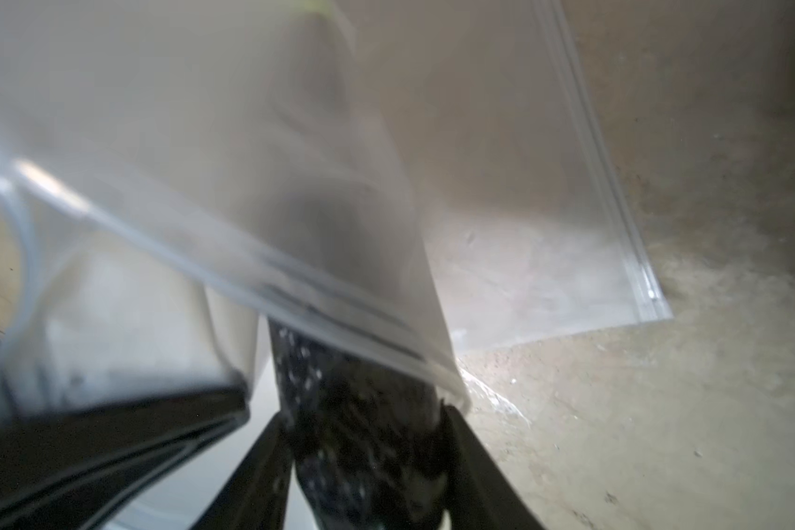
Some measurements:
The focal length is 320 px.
[INFO] the eggplant at (353, 464) left-right offset (centimetres; use signs: + is left): 0.3
